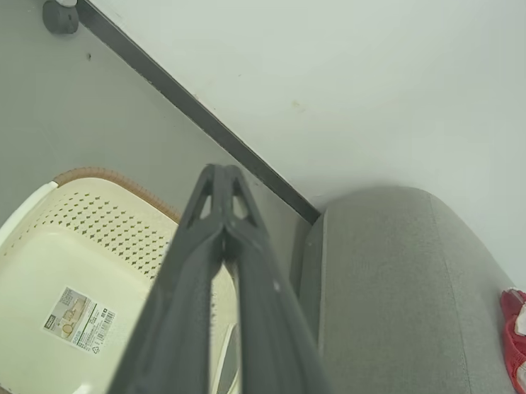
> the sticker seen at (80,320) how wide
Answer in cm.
8.3 cm
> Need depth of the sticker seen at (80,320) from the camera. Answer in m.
0.469 m
